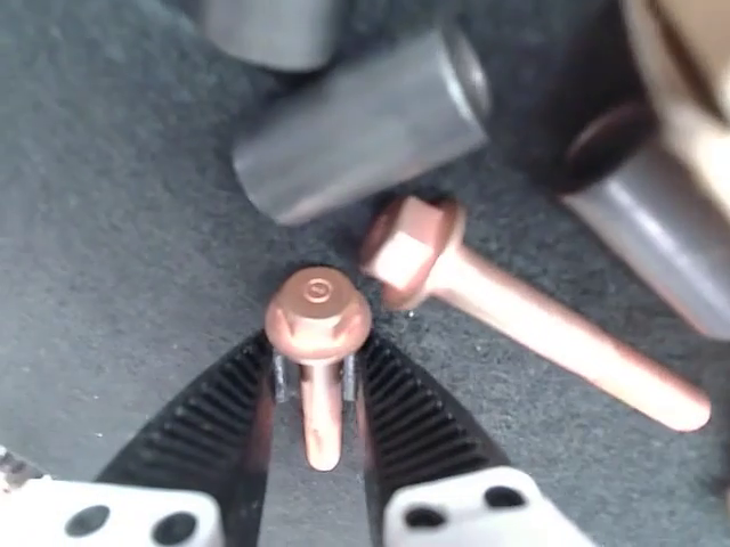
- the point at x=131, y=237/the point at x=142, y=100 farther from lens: The point at x=131, y=237
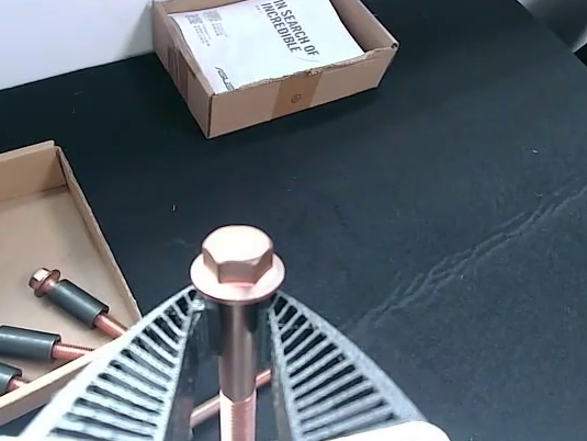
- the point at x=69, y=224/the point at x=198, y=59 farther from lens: The point at x=198, y=59
